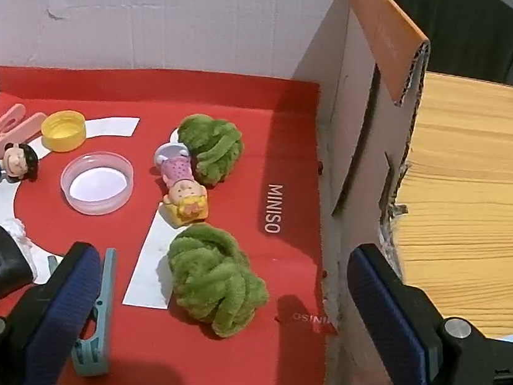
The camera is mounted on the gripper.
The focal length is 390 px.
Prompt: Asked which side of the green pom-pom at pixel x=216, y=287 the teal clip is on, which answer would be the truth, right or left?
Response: Left

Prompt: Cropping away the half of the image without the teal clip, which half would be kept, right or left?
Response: Left

